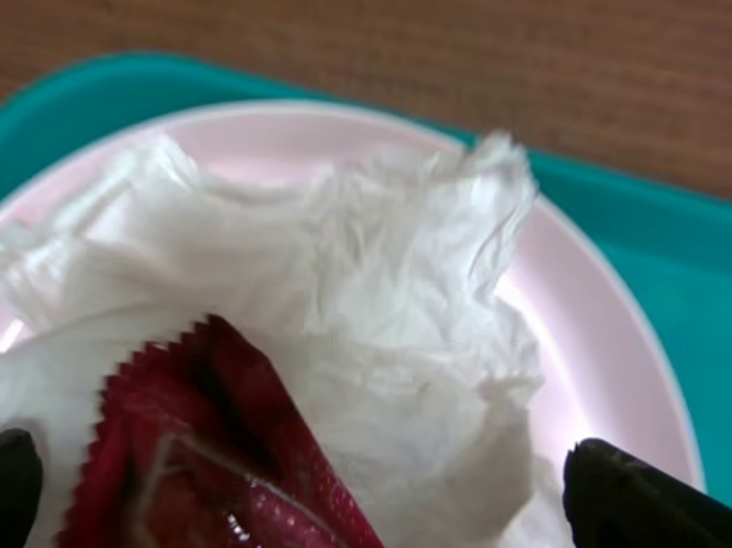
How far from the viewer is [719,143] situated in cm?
19.3

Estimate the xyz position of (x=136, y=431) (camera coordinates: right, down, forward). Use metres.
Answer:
(-0.037, 0.026, 0.086)

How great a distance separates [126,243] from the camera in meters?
0.136

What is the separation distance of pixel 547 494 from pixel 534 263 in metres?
0.063

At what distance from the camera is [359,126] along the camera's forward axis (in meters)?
0.143

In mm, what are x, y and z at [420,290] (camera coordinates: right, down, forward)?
(14, 4, 149)

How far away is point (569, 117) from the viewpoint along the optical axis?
18.5cm

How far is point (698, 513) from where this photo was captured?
73 mm

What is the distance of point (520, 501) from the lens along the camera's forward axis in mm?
150

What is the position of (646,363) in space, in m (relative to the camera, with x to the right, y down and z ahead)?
(0.074, 0.024, 0.156)

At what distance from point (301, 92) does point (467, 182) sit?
58 millimetres

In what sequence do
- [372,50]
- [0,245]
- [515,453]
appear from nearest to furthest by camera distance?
[0,245], [515,453], [372,50]

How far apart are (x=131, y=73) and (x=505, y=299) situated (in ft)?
0.411

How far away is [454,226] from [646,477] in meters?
0.078

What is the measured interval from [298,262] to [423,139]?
1.82 inches

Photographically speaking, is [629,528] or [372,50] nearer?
[629,528]

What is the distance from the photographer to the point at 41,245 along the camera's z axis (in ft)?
0.418

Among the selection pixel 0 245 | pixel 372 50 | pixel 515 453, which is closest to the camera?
pixel 0 245

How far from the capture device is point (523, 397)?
155 millimetres

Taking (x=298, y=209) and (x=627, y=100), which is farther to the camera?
(x=627, y=100)

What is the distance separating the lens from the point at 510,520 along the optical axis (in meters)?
0.149

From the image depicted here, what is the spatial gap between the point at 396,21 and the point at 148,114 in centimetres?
8.6

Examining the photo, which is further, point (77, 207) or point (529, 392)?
point (529, 392)
